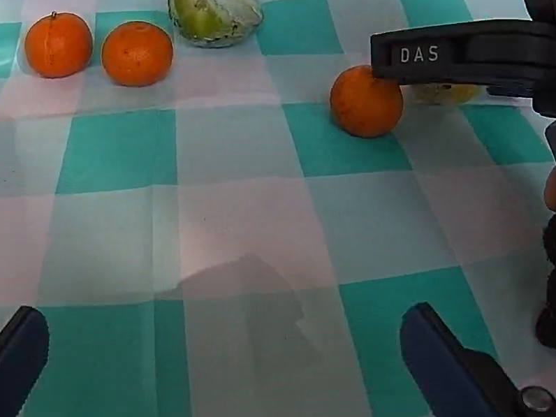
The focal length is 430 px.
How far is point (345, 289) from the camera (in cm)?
15.4
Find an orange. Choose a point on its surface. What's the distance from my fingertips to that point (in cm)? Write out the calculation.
Where the fingertips would meet: at (226, 301), depth ≈ 13.1 cm
Orange: at (365, 103), depth ≈ 19.6 cm
Ahead = object depth - fingertip depth = 19.6 - 13.1 = 6.5 cm
Right of the fingertips ≈ 6.7 cm
Down from the fingertips ≈ -7.6 cm
Distance = √(ahead² + right² + down²) = √(6.5² + 6.7² + (-7.6)²) = 12.0 cm
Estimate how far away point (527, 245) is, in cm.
16.6
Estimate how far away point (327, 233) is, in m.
0.17
